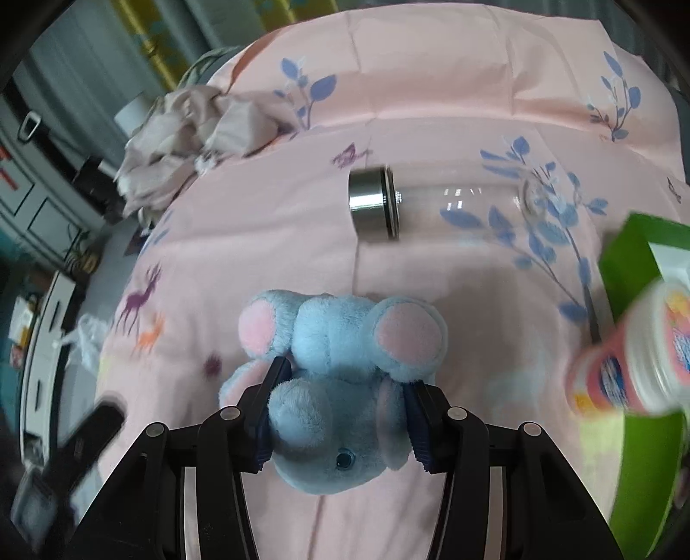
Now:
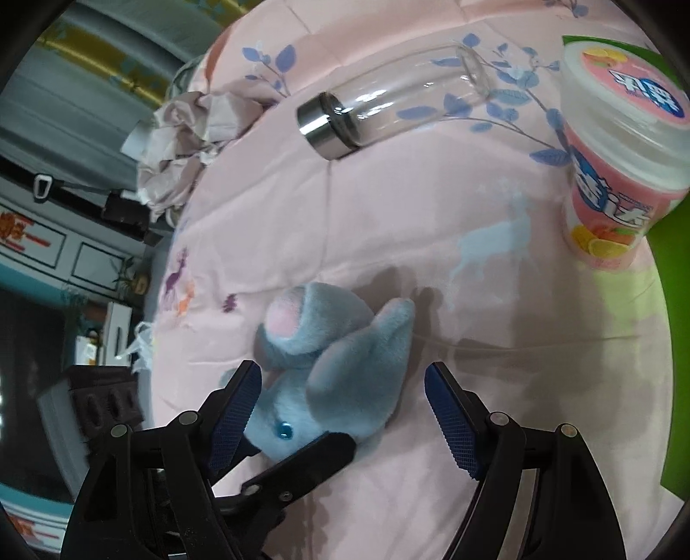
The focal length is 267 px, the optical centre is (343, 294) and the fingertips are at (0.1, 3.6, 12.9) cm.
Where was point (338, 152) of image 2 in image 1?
[374, 236]
